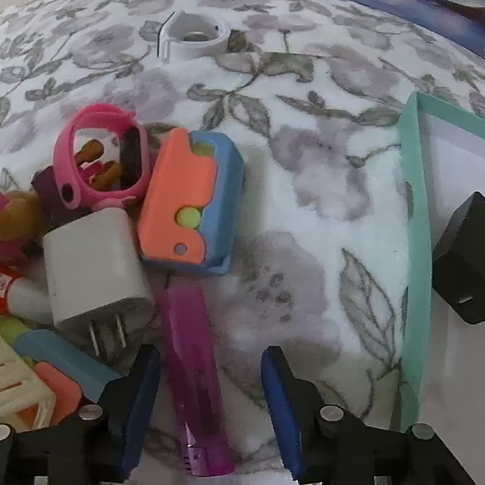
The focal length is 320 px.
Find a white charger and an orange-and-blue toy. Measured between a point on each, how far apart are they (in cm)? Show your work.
White charger: pixel (94, 268), depth ≈ 11.9 cm
Orange-and-blue toy: pixel (192, 201), depth ≈ 13.1 cm
Offset in the image plane ≈ 4.7 cm
Depth offset = 13.1 - 11.9 = 1.2 cm
Distance = sqrt(offset in the image plane^2 + depth offset^2) = sqrt(4.7^2 + 1.2^2) = 4.9 cm
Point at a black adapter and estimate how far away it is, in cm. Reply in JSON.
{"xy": [476, 263], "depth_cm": 9.8}
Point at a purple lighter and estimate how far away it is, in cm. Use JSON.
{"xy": [197, 370], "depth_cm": 11.7}
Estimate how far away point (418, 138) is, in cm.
12.0
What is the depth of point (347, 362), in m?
0.124
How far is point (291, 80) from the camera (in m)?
0.176
